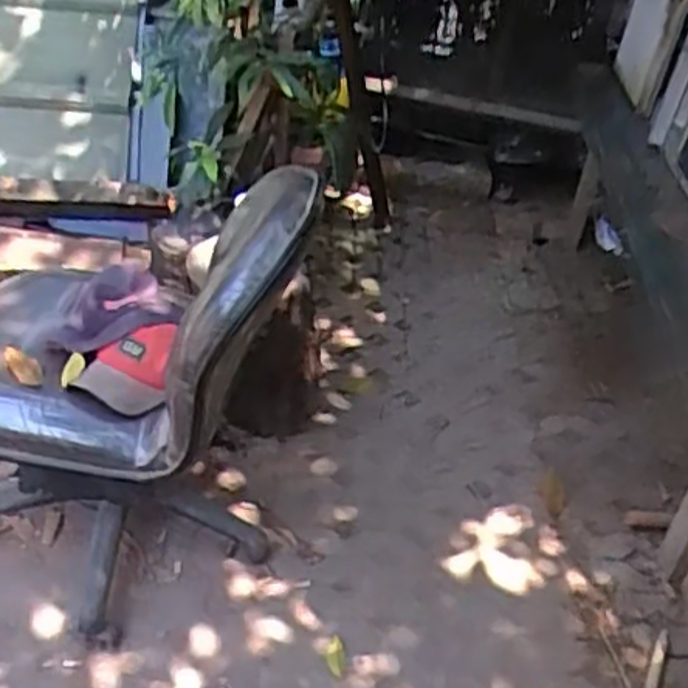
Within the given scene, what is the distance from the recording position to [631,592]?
5.888 ft

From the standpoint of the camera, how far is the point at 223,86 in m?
2.149

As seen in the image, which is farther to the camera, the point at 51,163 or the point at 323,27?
the point at 323,27

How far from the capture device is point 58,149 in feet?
7.671

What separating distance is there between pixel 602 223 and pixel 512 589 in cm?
128.1

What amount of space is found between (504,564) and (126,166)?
52.63 inches

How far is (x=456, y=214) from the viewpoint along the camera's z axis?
2858 millimetres

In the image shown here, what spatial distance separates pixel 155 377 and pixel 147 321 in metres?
0.135

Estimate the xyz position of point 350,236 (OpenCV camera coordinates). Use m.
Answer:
(0.020, -0.318, 2.772)

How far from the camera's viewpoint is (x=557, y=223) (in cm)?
278.8

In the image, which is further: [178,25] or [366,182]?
[366,182]

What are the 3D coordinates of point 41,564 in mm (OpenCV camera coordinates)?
(-558, 406, 1706)

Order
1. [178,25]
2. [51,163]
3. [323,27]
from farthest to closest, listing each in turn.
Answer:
1. [323,27]
2. [51,163]
3. [178,25]

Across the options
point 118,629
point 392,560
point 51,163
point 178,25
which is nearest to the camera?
point 118,629

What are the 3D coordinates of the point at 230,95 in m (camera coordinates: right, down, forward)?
(-0.269, -0.588, 2.215)

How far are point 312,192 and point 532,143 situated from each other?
156.4cm

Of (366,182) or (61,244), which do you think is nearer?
(61,244)

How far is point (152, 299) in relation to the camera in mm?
1586

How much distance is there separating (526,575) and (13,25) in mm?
1823

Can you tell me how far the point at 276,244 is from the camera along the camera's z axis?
1290 mm

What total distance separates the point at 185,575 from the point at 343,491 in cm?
37.1

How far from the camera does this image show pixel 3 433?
1435mm

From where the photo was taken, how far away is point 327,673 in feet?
5.280
